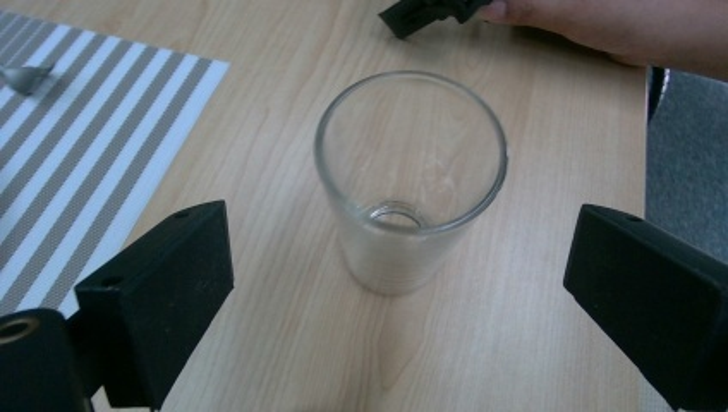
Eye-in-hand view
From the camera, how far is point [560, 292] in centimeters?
Roughly 21.2 cm.
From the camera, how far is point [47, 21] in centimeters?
Roughly 29.9 cm.
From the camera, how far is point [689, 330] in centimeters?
Roughly 6.6 cm.
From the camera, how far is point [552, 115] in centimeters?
Roughly 26.0 cm.
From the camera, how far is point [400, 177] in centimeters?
Roughly 20.0 cm.
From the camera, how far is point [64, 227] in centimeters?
Roughly 22.8 cm.
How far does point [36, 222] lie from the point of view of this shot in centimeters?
I'd estimate 22.9 cm.
